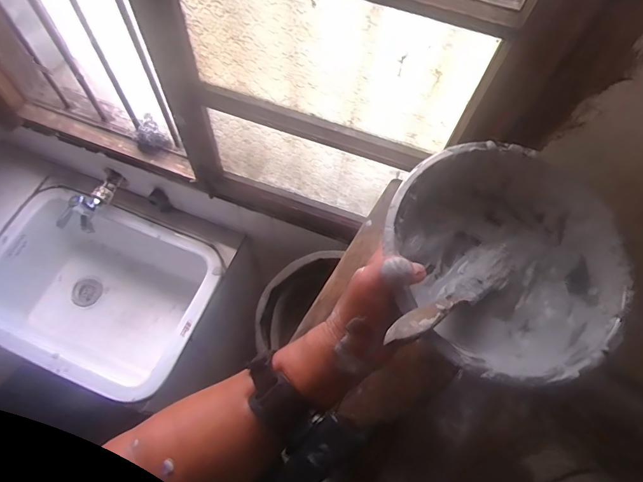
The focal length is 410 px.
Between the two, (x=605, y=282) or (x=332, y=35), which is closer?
(x=605, y=282)

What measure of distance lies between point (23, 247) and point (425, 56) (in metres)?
0.962

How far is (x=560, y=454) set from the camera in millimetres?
661

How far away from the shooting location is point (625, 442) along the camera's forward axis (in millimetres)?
619

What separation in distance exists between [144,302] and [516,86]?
0.931 m

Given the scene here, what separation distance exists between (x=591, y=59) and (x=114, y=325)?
1034mm

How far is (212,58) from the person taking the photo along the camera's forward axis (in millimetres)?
530

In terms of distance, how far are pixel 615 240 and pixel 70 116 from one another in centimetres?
97.9

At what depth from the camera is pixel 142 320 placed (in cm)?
100.6

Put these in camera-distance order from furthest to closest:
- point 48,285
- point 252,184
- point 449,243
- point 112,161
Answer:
point 48,285
point 112,161
point 252,184
point 449,243

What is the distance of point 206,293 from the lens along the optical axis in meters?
0.862

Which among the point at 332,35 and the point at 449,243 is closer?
the point at 449,243

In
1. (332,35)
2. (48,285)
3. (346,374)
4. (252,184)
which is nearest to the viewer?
(346,374)

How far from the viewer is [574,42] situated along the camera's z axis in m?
0.342

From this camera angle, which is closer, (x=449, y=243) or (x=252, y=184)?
(x=449, y=243)

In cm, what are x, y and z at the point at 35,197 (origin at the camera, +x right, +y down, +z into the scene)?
(-67.1, -10.2, 96.0)

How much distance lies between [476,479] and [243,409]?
551 mm

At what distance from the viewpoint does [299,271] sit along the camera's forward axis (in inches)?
28.39

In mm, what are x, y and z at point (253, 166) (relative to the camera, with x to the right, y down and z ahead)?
(-119, -130, 722)

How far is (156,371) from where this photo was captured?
0.793 meters

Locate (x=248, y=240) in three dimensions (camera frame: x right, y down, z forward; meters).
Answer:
(-0.164, -0.002, 0.933)

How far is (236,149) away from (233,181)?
87 mm

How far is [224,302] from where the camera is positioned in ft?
2.973
